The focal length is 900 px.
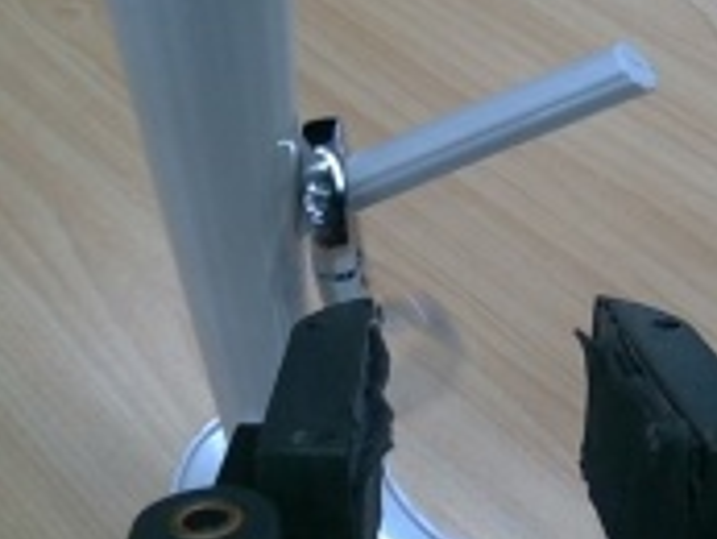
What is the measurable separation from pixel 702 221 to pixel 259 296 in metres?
0.218

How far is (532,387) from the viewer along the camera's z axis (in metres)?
0.269

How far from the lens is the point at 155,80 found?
0.103m

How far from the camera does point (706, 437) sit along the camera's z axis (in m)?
0.072

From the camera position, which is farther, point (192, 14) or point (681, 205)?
point (681, 205)

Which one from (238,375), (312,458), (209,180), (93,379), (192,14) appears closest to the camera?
(312,458)

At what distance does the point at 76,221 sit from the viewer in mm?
300

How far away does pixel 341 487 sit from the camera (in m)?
0.073

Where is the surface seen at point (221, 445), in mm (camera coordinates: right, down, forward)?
(-37, 48, 244)

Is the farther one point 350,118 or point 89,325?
point 350,118

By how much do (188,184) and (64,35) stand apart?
0.258m

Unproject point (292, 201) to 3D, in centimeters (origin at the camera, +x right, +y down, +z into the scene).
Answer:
(-0.9, -0.9, 12.5)

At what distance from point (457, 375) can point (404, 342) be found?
2.0cm

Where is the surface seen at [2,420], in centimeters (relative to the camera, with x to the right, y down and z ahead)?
(-10.2, 4.4, 26.1)

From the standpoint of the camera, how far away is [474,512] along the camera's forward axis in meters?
0.247

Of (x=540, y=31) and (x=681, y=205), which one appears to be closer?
(x=681, y=205)

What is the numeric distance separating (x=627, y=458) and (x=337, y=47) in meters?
0.283

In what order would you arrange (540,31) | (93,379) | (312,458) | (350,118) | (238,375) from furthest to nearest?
(540,31), (350,118), (93,379), (238,375), (312,458)

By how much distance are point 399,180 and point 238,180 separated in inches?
0.89

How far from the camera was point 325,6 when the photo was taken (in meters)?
0.359

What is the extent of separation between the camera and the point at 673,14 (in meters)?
0.361

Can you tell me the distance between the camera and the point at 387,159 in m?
0.124
